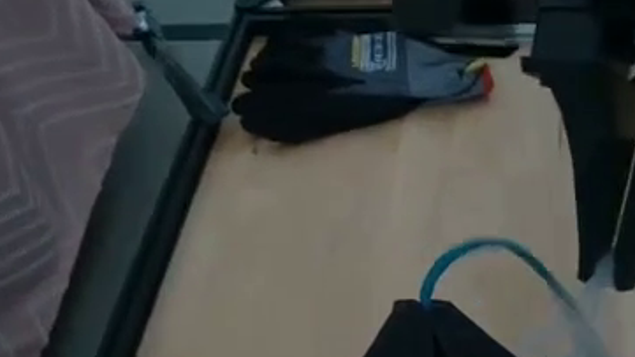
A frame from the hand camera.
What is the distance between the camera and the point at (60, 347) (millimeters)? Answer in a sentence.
The point at (60, 347) sits 1211 mm from the camera.
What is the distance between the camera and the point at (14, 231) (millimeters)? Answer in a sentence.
The point at (14, 231) sits 1096 mm from the camera.
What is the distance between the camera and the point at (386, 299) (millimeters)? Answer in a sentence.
The point at (386, 299) sits 403 mm from the camera.
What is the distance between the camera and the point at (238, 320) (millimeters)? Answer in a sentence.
The point at (238, 320) sits 423 mm from the camera.
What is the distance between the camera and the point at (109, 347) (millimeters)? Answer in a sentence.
The point at (109, 347) sits 418 mm from the camera.
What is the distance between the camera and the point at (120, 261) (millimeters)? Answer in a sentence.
The point at (120, 261) sits 1308 mm from the camera.
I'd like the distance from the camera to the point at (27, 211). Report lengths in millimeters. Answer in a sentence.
The picture puts the point at (27, 211) at a depth of 1123 mm.
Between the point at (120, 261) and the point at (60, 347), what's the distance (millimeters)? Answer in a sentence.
Going straight from the point at (120, 261) to the point at (60, 347) covers 213 mm.
